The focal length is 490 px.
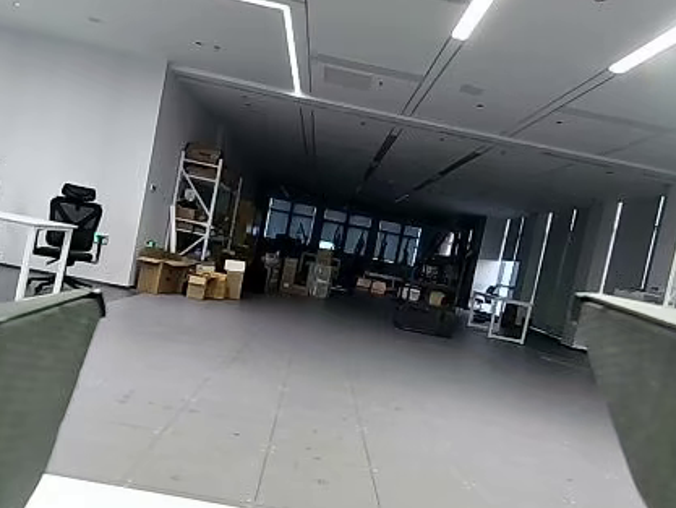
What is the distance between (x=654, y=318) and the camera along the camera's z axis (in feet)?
0.24

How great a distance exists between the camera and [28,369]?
7.1cm

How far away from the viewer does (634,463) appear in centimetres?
7.6

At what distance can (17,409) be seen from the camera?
0.223ft

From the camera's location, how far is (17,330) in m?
0.07
